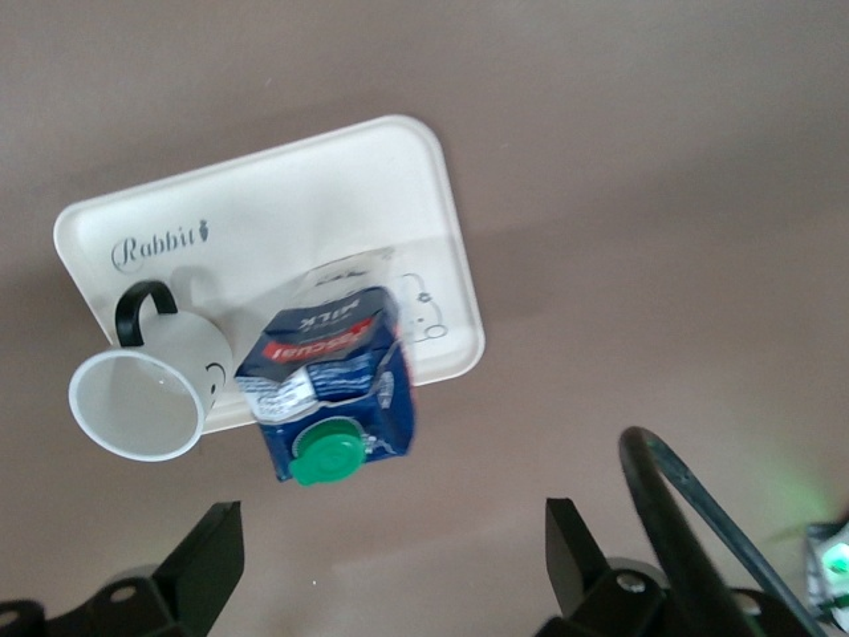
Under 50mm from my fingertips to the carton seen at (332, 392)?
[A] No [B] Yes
[A] No
